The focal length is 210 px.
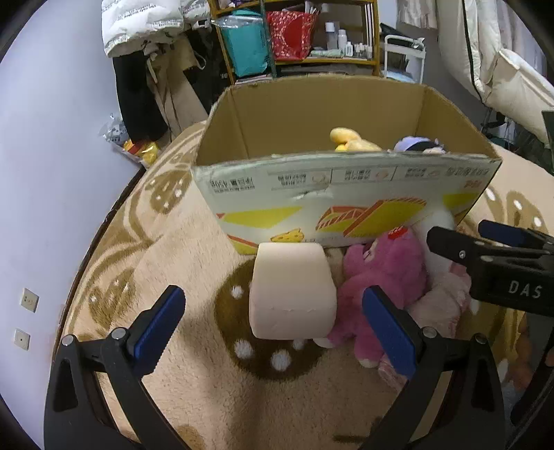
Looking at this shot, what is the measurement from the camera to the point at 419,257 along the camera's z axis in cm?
14.0

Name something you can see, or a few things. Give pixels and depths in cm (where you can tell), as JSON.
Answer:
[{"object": "pink bear", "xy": [384, 277], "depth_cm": 13.9}, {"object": "cream roll plush", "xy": [293, 290], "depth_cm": 11.3}, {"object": "cardboard box", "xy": [346, 193], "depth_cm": 13.0}, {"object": "pale wall", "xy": [45, 155]}, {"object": "rug", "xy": [180, 249], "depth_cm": 22.0}, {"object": "cluttered shelf", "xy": [311, 37]}]

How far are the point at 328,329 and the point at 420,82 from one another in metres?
1.091

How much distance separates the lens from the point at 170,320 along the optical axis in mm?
85

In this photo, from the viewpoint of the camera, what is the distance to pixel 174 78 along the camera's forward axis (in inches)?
27.95

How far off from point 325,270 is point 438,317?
10.6 cm

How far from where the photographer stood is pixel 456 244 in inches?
3.81

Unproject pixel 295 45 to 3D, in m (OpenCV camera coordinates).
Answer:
(0.093, -0.769, 0.667)

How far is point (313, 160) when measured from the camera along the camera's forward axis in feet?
0.350

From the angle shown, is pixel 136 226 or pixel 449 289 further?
pixel 136 226

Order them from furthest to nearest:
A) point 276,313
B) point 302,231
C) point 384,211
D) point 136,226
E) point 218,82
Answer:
point 218,82 → point 136,226 → point 302,231 → point 384,211 → point 276,313

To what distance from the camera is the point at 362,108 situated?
0.208 m

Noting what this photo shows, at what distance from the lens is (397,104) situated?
0.645 ft

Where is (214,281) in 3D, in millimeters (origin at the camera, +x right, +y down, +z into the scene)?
(-57, 54, 194)

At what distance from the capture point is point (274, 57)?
0.707 metres

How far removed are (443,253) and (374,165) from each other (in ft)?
0.254

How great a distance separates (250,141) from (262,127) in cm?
2.4

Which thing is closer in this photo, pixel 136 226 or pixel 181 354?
pixel 181 354
